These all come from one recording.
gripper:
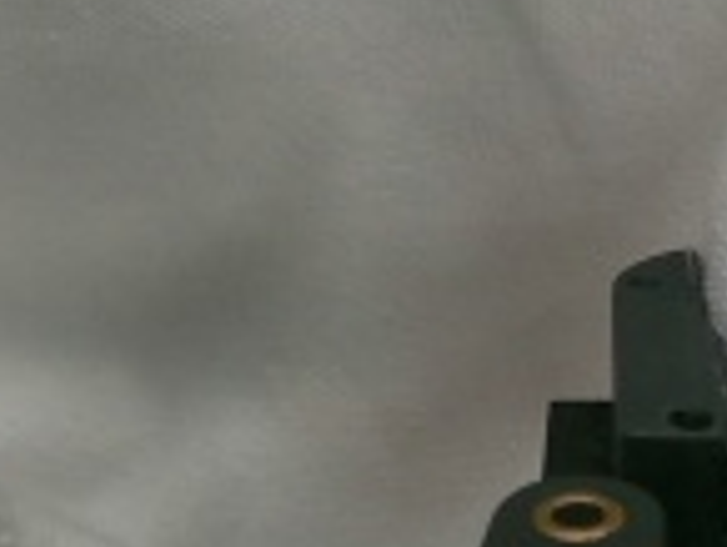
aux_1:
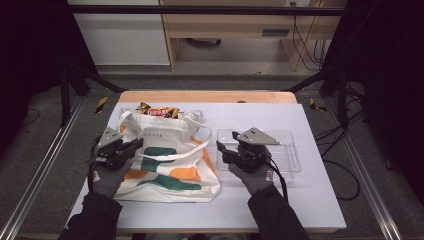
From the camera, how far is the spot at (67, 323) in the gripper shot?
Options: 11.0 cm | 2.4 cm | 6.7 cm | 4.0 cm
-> 11.0 cm
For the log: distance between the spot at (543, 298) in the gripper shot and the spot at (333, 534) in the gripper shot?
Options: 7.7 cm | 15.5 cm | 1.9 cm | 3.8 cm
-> 3.8 cm
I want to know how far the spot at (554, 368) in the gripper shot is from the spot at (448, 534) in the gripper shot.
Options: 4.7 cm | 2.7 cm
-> 2.7 cm
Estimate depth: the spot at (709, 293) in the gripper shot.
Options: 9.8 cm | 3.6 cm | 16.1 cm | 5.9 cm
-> 9.8 cm
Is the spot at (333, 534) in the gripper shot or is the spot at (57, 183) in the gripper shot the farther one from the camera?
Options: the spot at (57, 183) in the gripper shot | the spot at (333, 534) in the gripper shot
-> the spot at (333, 534) in the gripper shot
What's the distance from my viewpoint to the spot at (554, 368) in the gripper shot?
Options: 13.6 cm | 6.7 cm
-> 13.6 cm
